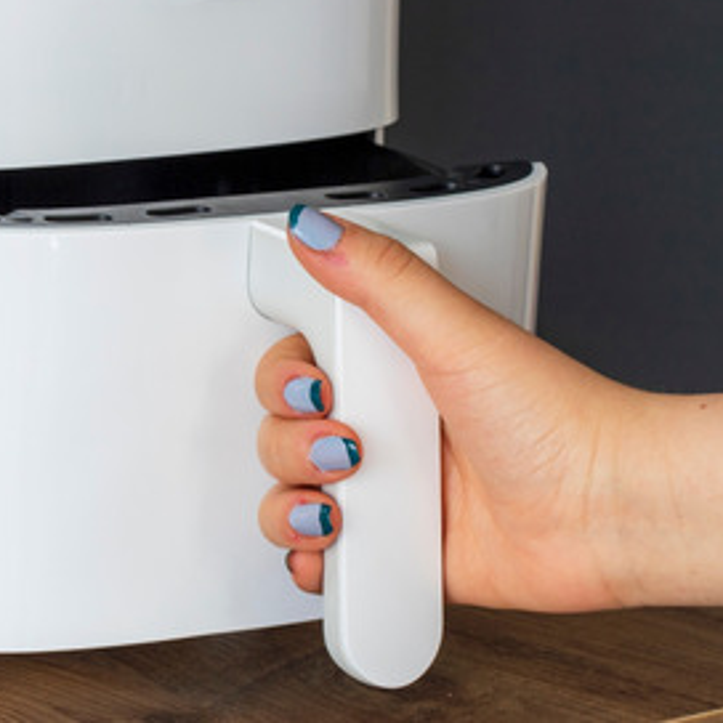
Let me check the distance from pixel column 429, row 11 to the air fryer handle seen at column 386, row 477. Roughly is fine.
It's about 0.5 metres.
Let me check the distance from pixel column 509, row 1 to pixel column 546, row 538. Roughly is fine.
It's about 0.4 metres.
What's farther from the viewpoint: the air fryer handle seen at column 386, row 477 or pixel column 509, row 1?
Pixel column 509, row 1, it's more distant.
Next: pixel column 689, row 368 or pixel column 546, row 538, which is closer to the camera?
Pixel column 546, row 538 is closest.
